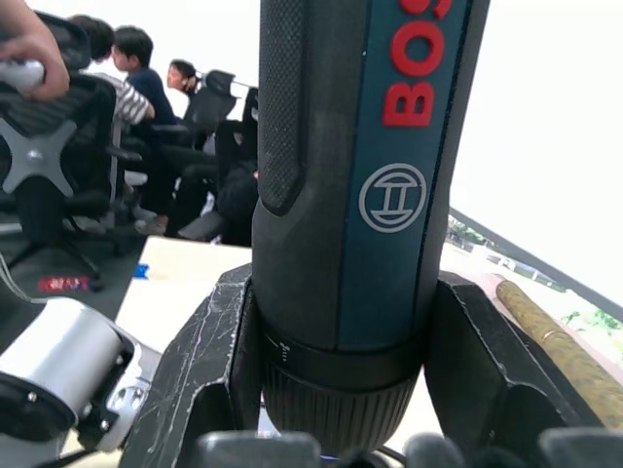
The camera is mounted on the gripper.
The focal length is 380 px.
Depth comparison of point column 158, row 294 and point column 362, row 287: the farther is point column 158, row 294.
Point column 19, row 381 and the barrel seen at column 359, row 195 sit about 0.21 metres from each other.
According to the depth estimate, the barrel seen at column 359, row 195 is 0.06 metres from the camera.
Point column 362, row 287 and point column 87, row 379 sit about 0.21 metres from each other.
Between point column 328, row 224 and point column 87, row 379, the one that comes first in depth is point column 328, row 224.
